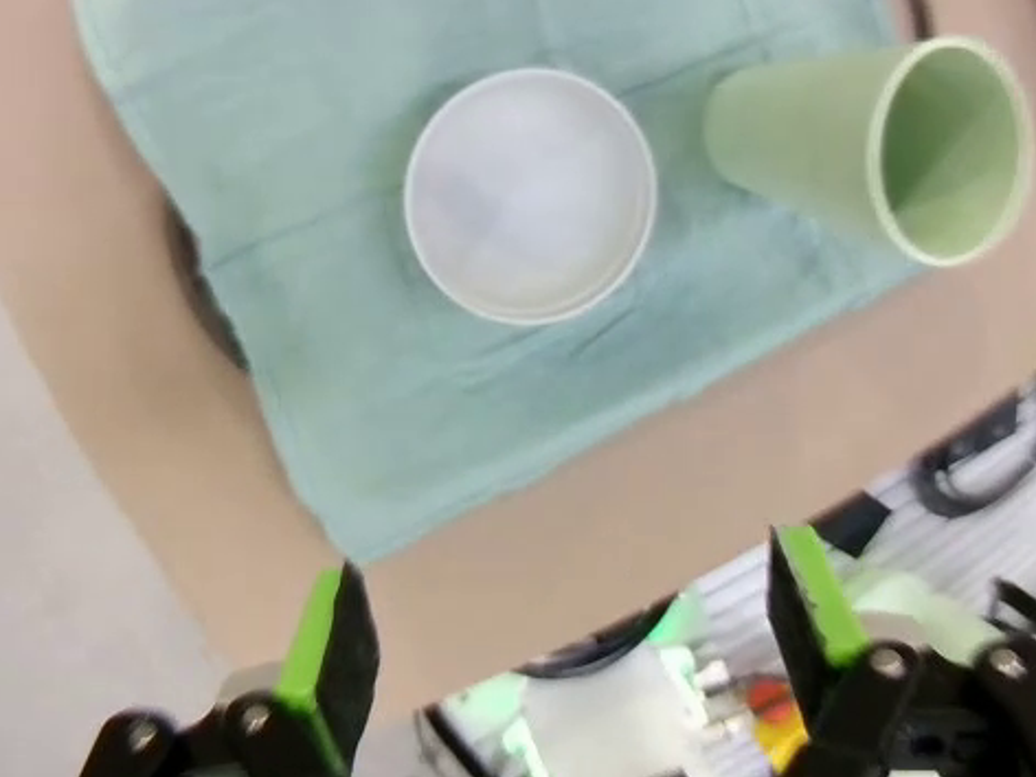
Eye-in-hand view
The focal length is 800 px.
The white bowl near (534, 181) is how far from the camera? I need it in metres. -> about 0.389 metres
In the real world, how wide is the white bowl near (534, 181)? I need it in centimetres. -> about 12.0 centimetres
